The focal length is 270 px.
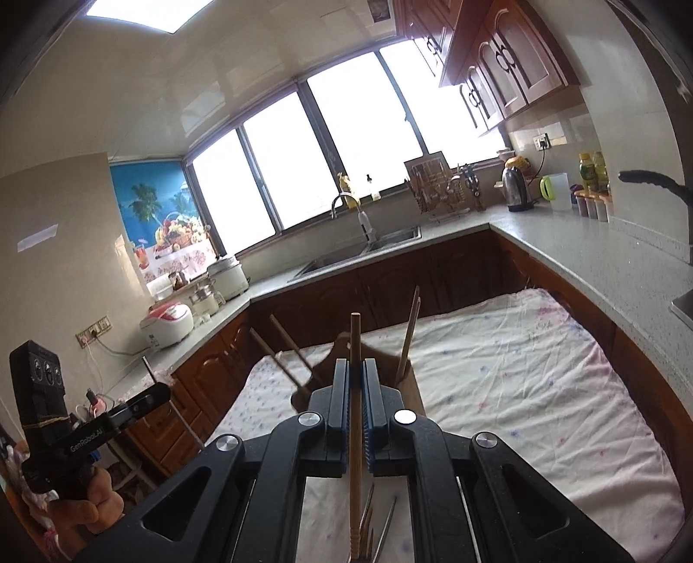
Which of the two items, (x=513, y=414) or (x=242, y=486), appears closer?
(x=242, y=486)

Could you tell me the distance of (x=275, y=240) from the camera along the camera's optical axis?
2060mm

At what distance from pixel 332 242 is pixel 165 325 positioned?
1.279m

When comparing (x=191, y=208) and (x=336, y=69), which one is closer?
(x=336, y=69)

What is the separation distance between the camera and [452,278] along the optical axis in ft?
4.153

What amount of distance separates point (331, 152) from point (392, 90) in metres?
0.686

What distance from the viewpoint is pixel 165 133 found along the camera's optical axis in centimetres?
142.0

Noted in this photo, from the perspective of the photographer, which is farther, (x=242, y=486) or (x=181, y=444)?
(x=181, y=444)

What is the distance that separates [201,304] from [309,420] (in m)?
1.716

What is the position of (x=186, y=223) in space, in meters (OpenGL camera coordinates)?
(-1.451, 0.646, -1.955)

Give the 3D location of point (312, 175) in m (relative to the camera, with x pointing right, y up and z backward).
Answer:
(-0.302, 0.951, -1.914)

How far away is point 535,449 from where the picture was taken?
0.751 feet

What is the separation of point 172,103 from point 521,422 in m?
2.213

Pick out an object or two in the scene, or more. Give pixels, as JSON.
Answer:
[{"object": "round wooden chopstick", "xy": [355, 415]}]

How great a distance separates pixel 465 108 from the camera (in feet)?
4.487

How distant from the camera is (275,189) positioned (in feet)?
6.621

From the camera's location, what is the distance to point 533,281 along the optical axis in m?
0.736

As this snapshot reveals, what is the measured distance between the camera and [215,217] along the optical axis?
221.0 centimetres
